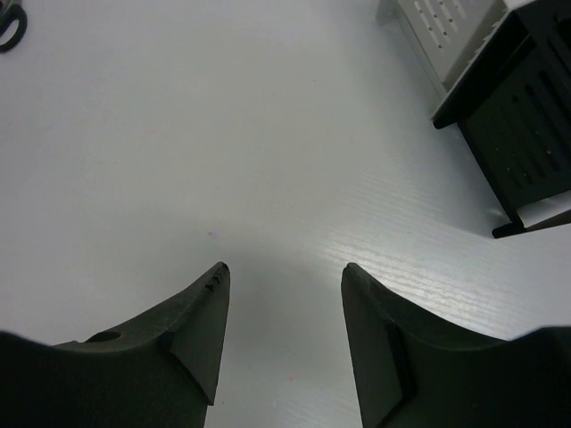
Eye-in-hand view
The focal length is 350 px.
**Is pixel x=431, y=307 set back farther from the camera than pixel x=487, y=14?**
Yes

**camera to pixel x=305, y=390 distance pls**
266 mm

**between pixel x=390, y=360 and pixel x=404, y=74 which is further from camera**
Pixel x=404, y=74

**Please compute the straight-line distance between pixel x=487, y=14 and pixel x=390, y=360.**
208 mm

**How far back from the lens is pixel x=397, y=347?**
72 mm

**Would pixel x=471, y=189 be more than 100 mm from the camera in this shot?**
Yes

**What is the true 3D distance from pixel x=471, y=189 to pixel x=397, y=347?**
248 mm

